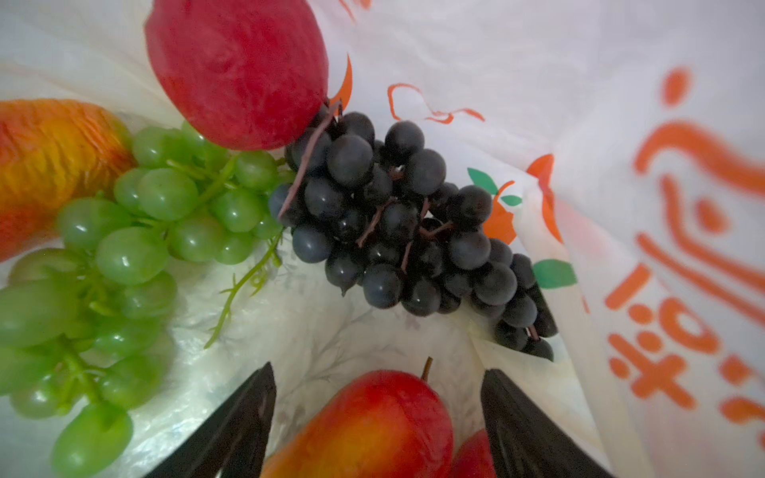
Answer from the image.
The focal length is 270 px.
Operator: Taking horizontal pixel position as a number rising toward the right, does the red-yellow fruit seen at (x=365, y=426) score higher than the red fruit seen at (x=236, y=70)?
A) no
B) yes
Robot: B
Operator: In image pixels, stepping by dx = x of the red fruit seen at (x=236, y=70) minus x of the red-yellow fruit seen at (x=365, y=426) moves you which way, right or left?
A) left
B) right
Robot: A
Operator: A scan reads the image's pixels row by row starting from the bottom. Which does it reach first, the red-yellow fruit seen at (x=365, y=426) or the red fruit seen at (x=236, y=70)?
A) the red fruit
B) the red-yellow fruit
Robot: B
